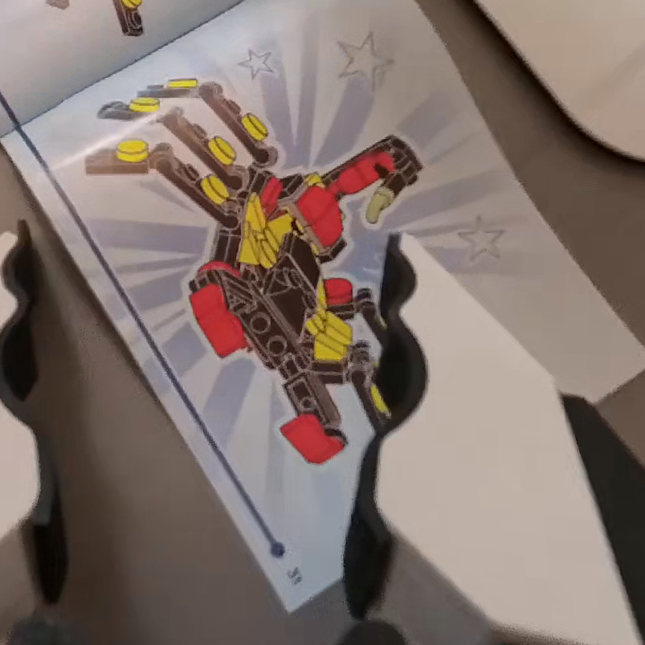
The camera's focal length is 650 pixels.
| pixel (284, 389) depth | 0.15 m. |
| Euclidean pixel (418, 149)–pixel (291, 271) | 0.04 m. |
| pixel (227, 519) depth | 0.14 m. |
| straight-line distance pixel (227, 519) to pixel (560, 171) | 0.12 m. |
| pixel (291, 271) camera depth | 0.15 m. |
